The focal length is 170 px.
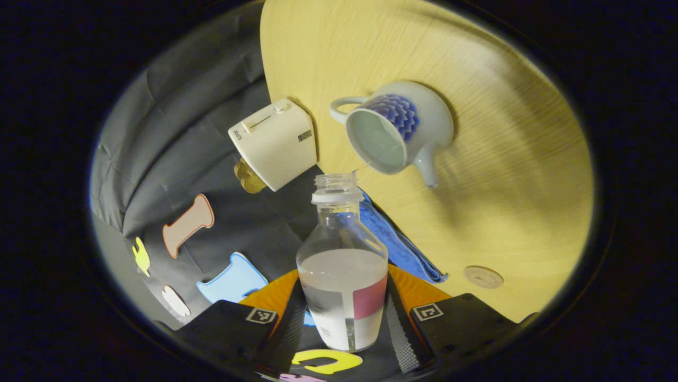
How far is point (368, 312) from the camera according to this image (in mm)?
87

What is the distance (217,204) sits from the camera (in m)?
0.406

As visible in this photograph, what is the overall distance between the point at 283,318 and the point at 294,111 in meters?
0.349

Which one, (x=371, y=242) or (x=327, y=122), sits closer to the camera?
(x=371, y=242)

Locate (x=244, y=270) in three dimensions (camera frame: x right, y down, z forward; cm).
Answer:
(-29.2, 26.7, 41.8)

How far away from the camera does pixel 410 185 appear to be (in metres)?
0.228

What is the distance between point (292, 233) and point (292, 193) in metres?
0.140

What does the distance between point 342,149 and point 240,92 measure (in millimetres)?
433

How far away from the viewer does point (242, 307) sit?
61mm

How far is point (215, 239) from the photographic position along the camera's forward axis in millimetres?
407

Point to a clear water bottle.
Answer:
(343, 286)

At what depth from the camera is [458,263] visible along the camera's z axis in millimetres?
230

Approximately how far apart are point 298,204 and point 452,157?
44.6 cm

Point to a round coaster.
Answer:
(483, 276)

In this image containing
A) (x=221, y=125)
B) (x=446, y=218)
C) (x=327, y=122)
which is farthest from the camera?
(x=221, y=125)

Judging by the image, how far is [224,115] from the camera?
14.75 inches

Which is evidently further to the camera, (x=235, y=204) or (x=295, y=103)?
(x=235, y=204)

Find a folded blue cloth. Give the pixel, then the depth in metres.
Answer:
(397, 239), 0.350 metres

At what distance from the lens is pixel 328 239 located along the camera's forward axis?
98mm

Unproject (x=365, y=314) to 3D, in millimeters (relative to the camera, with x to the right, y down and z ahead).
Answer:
(18, 92, 86)
